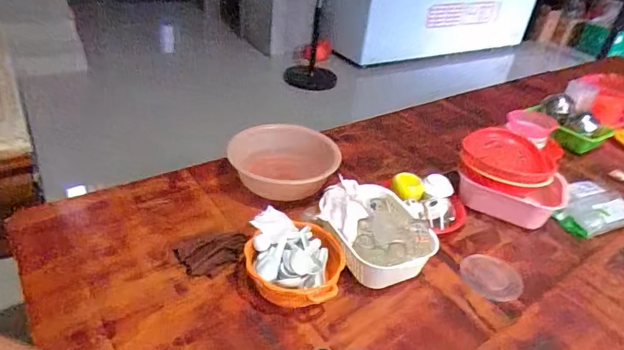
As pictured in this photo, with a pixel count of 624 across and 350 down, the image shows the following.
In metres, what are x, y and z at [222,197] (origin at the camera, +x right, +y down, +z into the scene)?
(-0.257, 0.064, 1.224)

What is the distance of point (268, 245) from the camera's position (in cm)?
98.9

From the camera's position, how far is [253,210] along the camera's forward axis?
1164mm

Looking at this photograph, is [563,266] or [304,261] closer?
[304,261]

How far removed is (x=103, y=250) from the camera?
101.9 cm

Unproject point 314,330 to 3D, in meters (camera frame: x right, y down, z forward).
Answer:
(0.005, 0.323, 0.886)

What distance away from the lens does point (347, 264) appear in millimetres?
954

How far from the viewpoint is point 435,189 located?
1.251m

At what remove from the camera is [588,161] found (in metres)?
1.645

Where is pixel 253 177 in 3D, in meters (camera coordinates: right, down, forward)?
(-0.163, 0.008, 1.180)

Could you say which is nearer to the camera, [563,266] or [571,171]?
[563,266]

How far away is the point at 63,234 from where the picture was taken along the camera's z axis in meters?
1.055

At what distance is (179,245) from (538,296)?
34.08 inches

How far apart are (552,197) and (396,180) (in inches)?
17.43

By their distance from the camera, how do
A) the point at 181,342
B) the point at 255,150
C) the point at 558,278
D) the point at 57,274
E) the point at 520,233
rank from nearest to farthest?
1. the point at 181,342
2. the point at 57,274
3. the point at 558,278
4. the point at 520,233
5. the point at 255,150

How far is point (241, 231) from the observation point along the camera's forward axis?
107.3 centimetres

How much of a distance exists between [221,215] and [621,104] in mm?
1860

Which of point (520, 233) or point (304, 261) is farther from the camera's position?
point (520, 233)

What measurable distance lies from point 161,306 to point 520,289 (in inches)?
32.92

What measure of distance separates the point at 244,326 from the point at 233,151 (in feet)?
2.129

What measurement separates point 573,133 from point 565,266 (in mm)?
717

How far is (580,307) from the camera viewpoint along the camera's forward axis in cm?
99.4

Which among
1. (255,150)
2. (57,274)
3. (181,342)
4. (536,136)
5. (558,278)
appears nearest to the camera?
(181,342)
